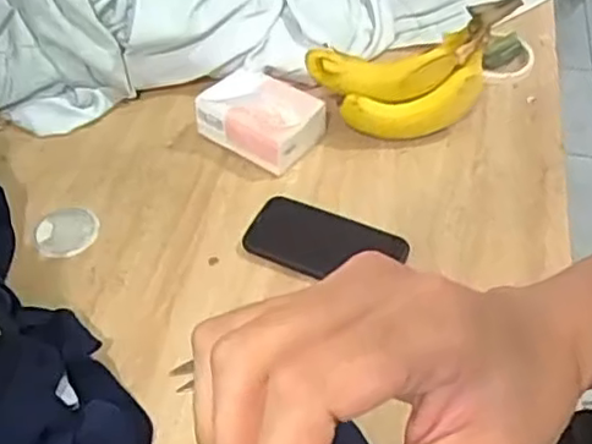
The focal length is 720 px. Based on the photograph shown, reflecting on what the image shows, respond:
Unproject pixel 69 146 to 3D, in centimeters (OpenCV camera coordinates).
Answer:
(-26.8, -9.0, 84.0)

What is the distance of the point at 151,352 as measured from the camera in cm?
64.2

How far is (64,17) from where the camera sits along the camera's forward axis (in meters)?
0.825

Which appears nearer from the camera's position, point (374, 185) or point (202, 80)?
point (374, 185)

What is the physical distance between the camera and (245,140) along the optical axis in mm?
791

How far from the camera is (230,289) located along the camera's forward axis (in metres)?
0.687

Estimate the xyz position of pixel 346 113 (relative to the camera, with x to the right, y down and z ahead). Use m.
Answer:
(0.056, -0.121, 0.792)

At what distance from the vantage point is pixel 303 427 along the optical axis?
192 millimetres

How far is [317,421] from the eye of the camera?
192mm

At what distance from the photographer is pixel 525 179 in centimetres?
76.8

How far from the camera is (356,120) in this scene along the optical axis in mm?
800

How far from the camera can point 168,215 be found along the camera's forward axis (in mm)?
757

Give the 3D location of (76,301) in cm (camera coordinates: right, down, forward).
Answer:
(-20.7, 7.4, 67.5)

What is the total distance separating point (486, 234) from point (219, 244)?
26.6 centimetres

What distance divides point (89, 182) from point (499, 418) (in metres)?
0.645

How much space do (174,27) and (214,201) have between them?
0.224m

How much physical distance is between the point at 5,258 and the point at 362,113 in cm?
39.9

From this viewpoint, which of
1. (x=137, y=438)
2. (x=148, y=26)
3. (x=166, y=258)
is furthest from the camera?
(x=148, y=26)

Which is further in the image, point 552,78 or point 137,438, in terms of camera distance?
point 552,78

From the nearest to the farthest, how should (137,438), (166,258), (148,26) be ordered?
(137,438) → (166,258) → (148,26)

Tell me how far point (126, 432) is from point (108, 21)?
1.663 feet

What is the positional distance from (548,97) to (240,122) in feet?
1.211
